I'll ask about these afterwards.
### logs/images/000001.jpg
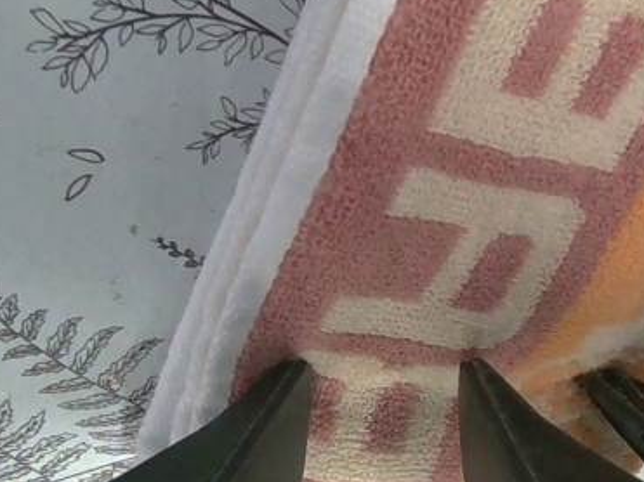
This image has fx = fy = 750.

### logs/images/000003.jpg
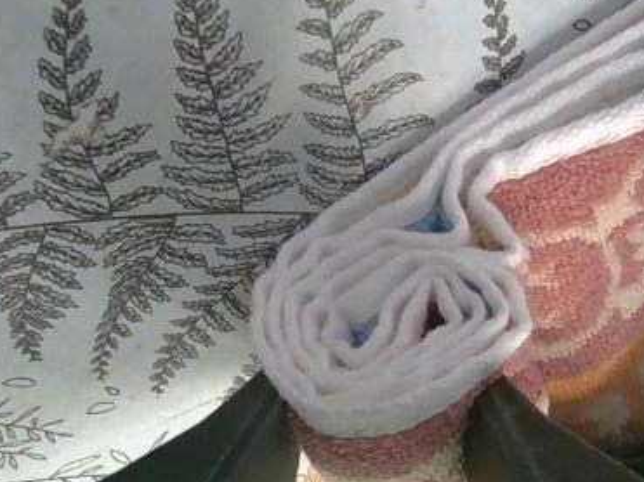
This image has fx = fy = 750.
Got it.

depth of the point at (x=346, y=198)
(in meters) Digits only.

0.135

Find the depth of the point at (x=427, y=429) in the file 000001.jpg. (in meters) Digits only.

0.163

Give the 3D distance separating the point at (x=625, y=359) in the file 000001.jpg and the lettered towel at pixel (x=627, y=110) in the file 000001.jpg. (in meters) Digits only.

0.073

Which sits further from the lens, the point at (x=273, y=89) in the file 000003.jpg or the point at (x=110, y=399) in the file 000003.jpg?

point at (x=110, y=399) in the file 000003.jpg

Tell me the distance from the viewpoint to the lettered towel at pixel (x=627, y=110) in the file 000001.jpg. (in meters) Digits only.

0.128

